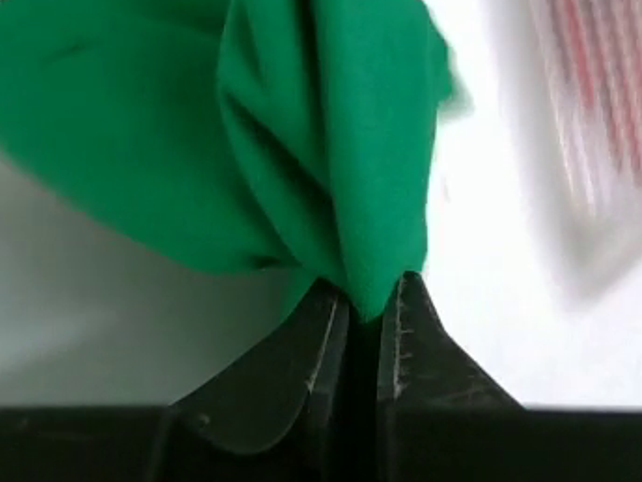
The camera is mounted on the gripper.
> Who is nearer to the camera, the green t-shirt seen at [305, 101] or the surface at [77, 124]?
The green t-shirt seen at [305, 101]
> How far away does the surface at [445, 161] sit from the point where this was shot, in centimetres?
38.1 cm
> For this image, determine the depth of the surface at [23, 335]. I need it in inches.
9.6 in
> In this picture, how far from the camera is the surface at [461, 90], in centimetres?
38.9 cm
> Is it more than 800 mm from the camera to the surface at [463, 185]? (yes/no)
No
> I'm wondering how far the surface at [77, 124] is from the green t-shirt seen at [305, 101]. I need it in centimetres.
6.9 cm
